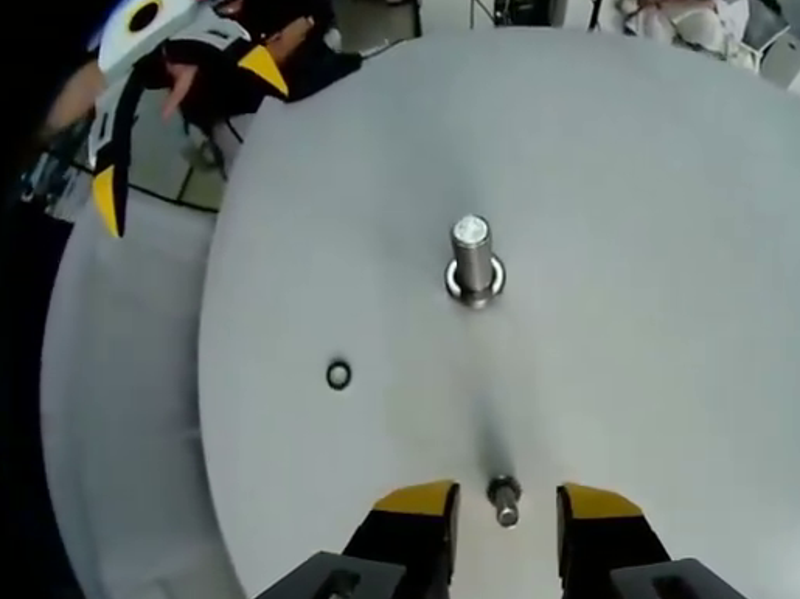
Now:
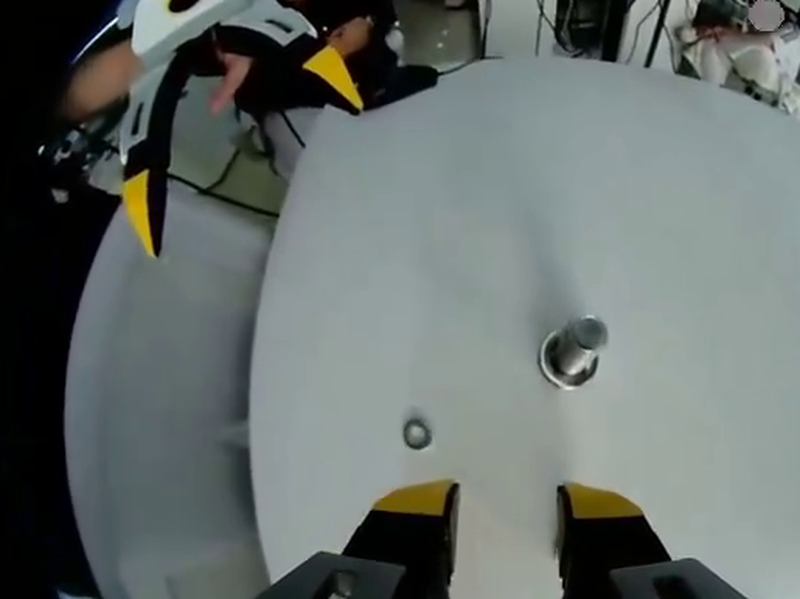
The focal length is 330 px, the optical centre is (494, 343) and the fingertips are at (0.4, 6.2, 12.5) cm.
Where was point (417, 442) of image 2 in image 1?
[339, 383]
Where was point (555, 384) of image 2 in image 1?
[466, 305]
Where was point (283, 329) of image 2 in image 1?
[225, 305]
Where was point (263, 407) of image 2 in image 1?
[211, 388]
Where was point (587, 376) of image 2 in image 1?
[497, 289]
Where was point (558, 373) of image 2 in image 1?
[468, 293]
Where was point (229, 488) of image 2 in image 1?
[193, 485]
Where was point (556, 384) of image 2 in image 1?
[467, 304]
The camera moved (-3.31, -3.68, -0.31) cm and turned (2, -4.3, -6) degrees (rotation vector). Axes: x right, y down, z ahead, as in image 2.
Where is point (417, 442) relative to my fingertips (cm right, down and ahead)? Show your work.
In image 1: (339, 383)
Lens distortion: small
Without the rotation = (339, 383) rotated by (-2, 4.3, 6) degrees = (364, 379)
Shift in y = 379 - 442 = -63 px
Pixels from centre = 379 - 343 = 36 px
Depth = (focal length · move down - pixels from centre · move ahead) / shift = (330 · (-3.68) - 36 · (-0.31)) / (-63) = (-1214.4 - (-11.16)) / (-63) = -1203.24 / (-63) = 19.1 cm
Right of the camera ≈ -4.7 cm
Down from the camera ≈ 6.0 cm
Offset = (right, down, depth) - fingertips = (-4.7, 6.0, 19.1) - (0.4, 6.2, 12.5) = (-5.1, -0.2, 6.6) cm
Between the fingers? no
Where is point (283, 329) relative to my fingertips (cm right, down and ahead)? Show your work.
In image 1: (225, 305)
Lens distortion: too large to triangulate
Depth ≈ 22.5 cm
Right of the camera ≈ -16.8 cm
Down from the camera ≈ -1.1 cm
Offset = (right, down, depth) - fingertips = (-16.8, -1.1, 22.5) - (0.4, 6.2, 12.5) = (-17.2, -7.3, 10.0) cm
Between the fingers? no
